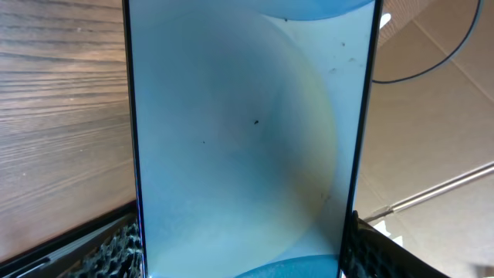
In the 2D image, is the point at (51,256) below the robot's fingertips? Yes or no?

yes

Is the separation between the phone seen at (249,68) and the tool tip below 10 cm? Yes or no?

yes

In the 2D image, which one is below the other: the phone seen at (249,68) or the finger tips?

the finger tips

